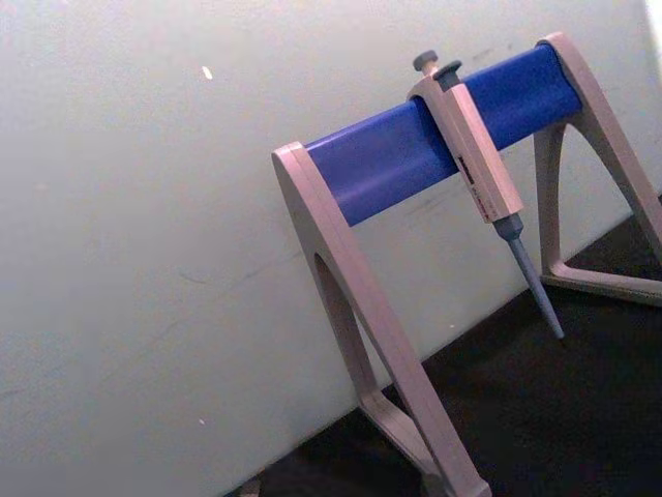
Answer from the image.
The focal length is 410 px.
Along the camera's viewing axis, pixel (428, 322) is 45.0 centimetres out.
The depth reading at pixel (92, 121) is 32.1 centimetres.
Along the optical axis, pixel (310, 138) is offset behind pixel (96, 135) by 5.5 centimetres.
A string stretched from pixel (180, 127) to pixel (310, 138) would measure 11.4 centimetres.
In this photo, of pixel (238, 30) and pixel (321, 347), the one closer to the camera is pixel (238, 30).
